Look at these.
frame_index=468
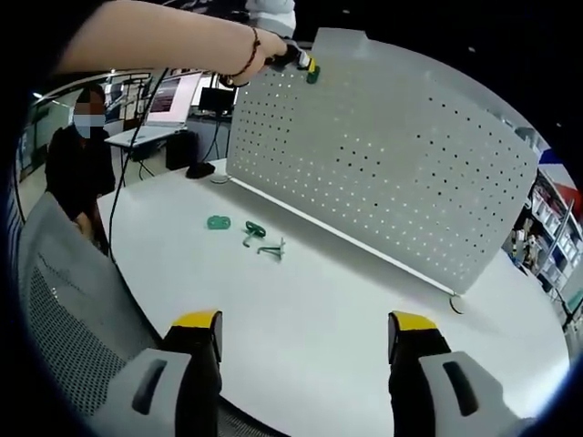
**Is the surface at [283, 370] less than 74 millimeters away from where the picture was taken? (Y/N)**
N.

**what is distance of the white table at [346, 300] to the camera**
271 millimeters.

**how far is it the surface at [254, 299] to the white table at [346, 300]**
136 millimeters.

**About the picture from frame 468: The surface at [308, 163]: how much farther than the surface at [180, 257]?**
137 millimeters.

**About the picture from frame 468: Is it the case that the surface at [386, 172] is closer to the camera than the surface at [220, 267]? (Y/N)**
N.

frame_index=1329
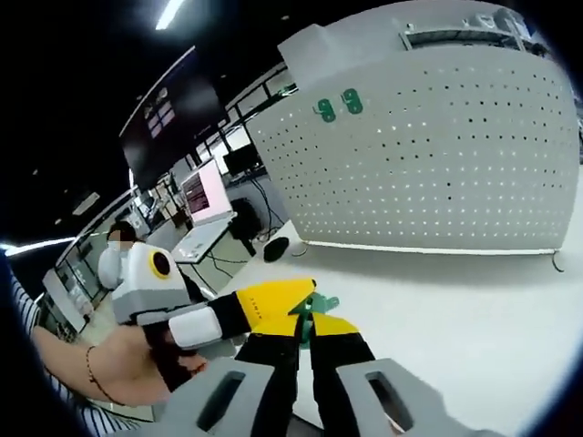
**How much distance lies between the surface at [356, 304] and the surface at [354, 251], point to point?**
154 millimeters.

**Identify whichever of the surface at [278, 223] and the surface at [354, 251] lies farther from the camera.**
The surface at [278, 223].

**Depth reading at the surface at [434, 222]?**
298 millimeters.

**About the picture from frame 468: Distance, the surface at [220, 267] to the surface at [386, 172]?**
324 millimeters.

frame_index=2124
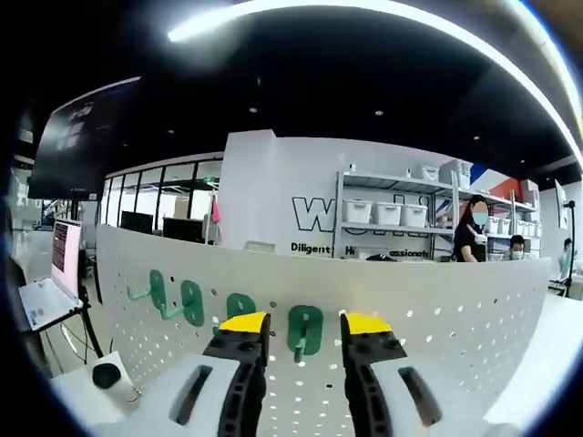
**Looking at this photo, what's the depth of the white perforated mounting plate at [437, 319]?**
111 millimeters.

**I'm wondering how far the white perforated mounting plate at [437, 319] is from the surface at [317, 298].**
101 millimeters.

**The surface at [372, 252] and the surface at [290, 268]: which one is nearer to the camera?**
The surface at [290, 268].

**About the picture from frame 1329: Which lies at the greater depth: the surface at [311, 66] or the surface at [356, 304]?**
The surface at [311, 66].

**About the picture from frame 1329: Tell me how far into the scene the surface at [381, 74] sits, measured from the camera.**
203 millimeters.

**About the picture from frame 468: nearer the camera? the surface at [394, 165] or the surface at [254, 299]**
The surface at [254, 299].

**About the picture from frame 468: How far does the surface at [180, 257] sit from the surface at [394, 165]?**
395 millimeters.

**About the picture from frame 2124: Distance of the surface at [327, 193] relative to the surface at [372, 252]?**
1022 millimeters.

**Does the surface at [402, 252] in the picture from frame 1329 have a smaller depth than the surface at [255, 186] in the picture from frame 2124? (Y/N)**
Y.

